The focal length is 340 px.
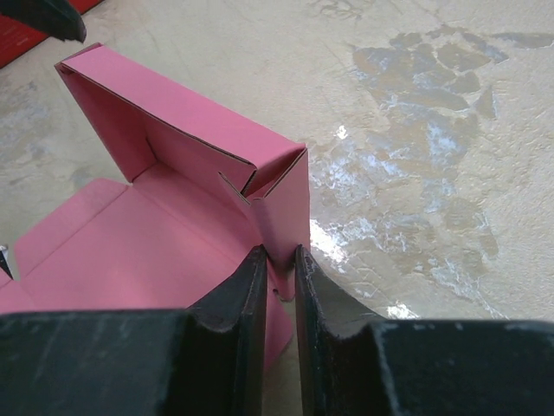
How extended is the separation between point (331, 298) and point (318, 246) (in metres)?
0.090

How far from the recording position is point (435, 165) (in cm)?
18.1

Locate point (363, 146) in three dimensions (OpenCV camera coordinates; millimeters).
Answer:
(46, -38, 196)

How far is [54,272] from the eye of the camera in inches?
7.53

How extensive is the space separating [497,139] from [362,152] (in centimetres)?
7.0

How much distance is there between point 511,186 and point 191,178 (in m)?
0.172

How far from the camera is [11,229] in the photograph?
0.771 ft

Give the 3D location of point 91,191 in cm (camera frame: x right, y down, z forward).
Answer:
(-12.7, -1.4, 22.3)

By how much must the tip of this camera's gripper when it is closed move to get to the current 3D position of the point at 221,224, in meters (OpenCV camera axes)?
(-0.034, -0.011, 0.041)

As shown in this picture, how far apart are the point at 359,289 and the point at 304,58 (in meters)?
0.164

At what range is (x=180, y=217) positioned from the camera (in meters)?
0.198

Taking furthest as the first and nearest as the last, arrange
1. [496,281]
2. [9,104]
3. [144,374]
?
[9,104], [496,281], [144,374]

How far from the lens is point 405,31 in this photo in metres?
0.226

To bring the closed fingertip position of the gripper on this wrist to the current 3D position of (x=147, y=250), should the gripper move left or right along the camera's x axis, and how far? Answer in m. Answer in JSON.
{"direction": "left", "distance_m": 0.075}

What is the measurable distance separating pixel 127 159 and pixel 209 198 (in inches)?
2.21

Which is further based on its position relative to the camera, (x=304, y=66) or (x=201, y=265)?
(x=304, y=66)

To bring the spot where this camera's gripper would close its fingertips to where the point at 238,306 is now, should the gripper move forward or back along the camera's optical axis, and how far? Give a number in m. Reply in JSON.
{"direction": "back", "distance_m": 0.067}

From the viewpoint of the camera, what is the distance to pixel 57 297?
0.599 feet

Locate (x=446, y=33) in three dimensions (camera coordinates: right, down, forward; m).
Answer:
(0.105, -0.116, 0.217)

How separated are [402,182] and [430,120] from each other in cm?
4.3

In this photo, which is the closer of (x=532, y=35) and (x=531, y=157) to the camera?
(x=531, y=157)

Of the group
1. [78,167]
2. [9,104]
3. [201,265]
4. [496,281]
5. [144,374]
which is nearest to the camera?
[144,374]

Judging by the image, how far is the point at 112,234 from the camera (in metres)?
0.200

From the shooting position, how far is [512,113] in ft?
0.600

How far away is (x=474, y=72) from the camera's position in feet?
0.655

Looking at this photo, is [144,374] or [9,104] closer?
[144,374]

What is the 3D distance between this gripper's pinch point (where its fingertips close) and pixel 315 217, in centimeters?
4.3
